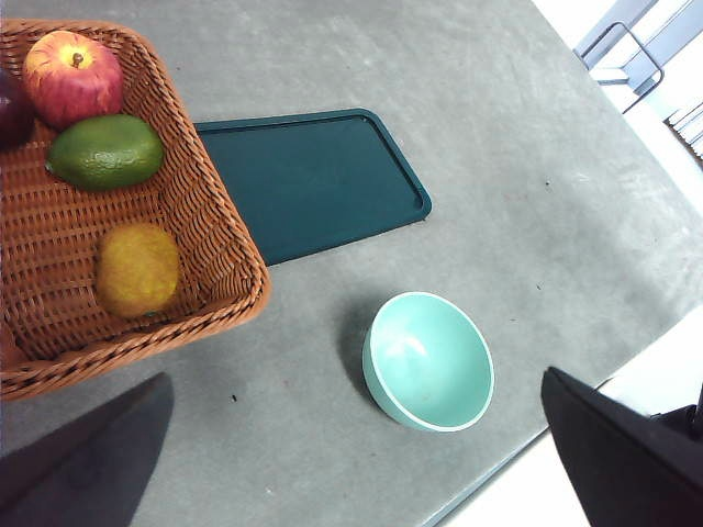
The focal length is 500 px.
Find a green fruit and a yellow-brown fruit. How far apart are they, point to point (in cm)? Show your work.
Green fruit: at (105, 150), depth ~ 37.1 cm
Yellow-brown fruit: at (137, 269), depth ~ 33.9 cm
Difference in the image plane ~ 9.5 cm
Depth difference = 37.1 - 33.9 = 3.2 cm
Total distance = sqrt(difference in the image plane**2 + depth difference**2) = sqrt(9.5**2 + 3.2**2) = 10.0 cm
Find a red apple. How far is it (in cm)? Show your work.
Pixel: (73, 76)
Edge pixels: (26, 90), (119, 62)
Size in the image = sqrt((119 - 26)**2 + (90 - 62)**2) = 97 px
Physical size ~ 7.0 cm
Depth = focal length * physical size / size in the image = 500 * 7.0 / 97 = 36.1 cm
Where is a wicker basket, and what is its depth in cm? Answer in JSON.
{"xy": [214, 236], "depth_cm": 39.1}
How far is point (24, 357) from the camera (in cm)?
32.7
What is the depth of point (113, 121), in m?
0.38
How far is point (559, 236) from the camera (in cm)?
67.6
